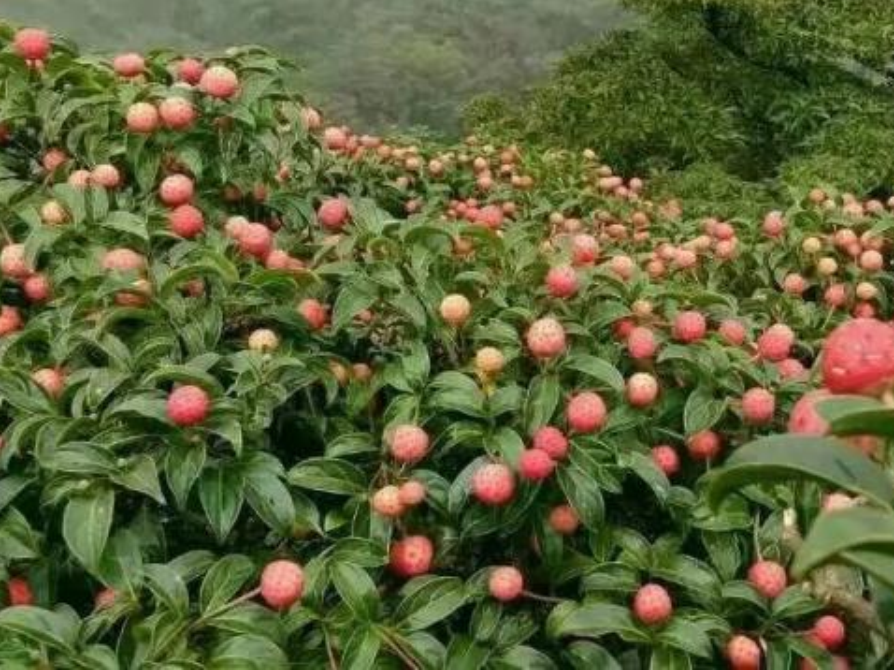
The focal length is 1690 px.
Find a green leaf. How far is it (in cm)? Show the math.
Pixel: (803, 468)
Edges: (709, 474), (891, 478)
Size in pixels = sqrt((891 - 709)**2 + (478 - 474)**2) = 182 px
Actual size ~ 4.1 cm
Depth = focal length * actual size / size in pixels = 1690 * 4.1 / 182 = 38.1 cm
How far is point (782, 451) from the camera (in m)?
0.38
